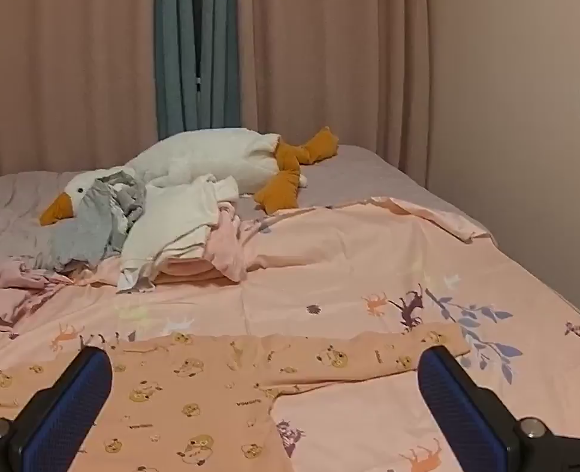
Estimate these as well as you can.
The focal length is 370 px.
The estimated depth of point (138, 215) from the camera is 831 mm.
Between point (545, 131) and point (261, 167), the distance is 990 mm.
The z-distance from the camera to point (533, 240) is 1144 mm.
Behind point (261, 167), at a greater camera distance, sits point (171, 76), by 280 mm.
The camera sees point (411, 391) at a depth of 490 mm.
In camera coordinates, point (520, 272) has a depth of 775 mm.
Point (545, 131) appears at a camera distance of 1017 mm.
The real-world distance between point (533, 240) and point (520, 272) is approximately 501 mm.
